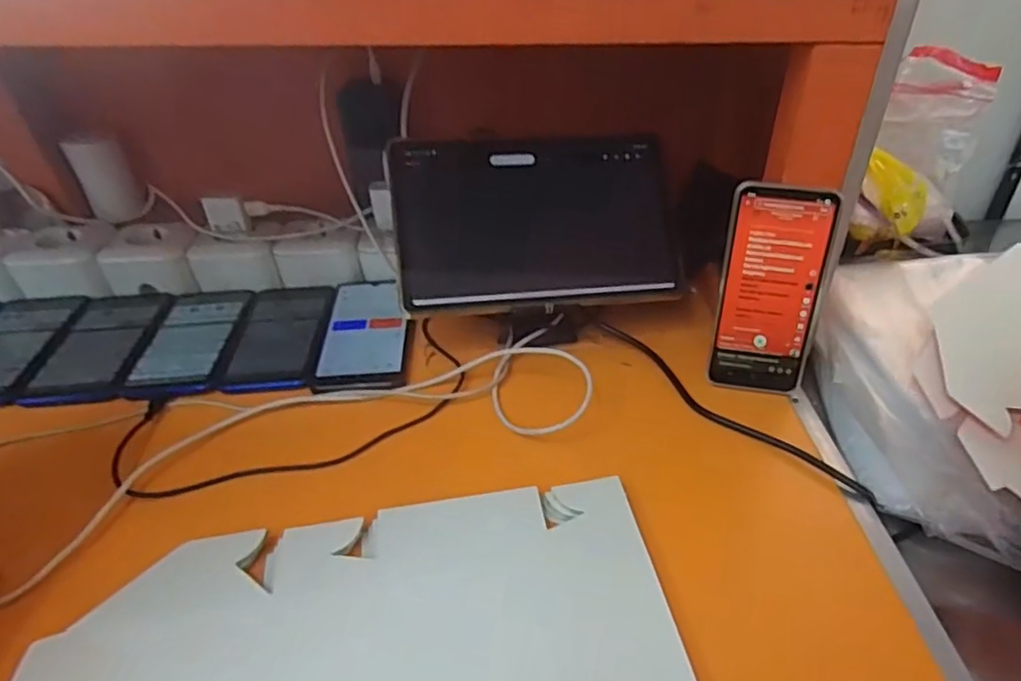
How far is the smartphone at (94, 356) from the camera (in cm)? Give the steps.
Opposite edges: (17, 401), (170, 298)
True size across the view ≈ 16.5 cm
Apparent size = sqrt((170 - 17)^2 + (401 - 298)^2) = 184 px
Focal length ≈ 640 px
Depth = focal length * true size / apparent size = 640 * 16.5 / 184 = 57.4 cm
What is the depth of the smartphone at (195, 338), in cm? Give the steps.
Opposite edges: (122, 392), (251, 294)
True size across the view ≈ 14.8 cm
Apparent size = sqrt((251 - 122)^2 + (392 - 294)^2) = 162 px
Depth = focal length * true size / apparent size = 640 * 14.8 / 162 = 58.5 cm
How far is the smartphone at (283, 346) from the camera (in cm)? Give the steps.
Opposite edges: (218, 387), (333, 289)
True size across the view ≈ 14.0 cm
Apparent size = sqrt((333 - 218)^2 + (387 - 289)^2) = 151 px
Depth = focal length * true size / apparent size = 640 * 14.0 / 151 = 59.3 cm
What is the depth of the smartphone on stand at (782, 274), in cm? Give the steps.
Opposite edges: (786, 186), (753, 390)
True size across the view ≈ 16.8 cm
Apparent size = sqrt((786 - 753)^2 + (390 - 186)^2) = 207 px
Depth = focal length * true size / apparent size = 640 * 16.8 / 207 = 51.9 cm
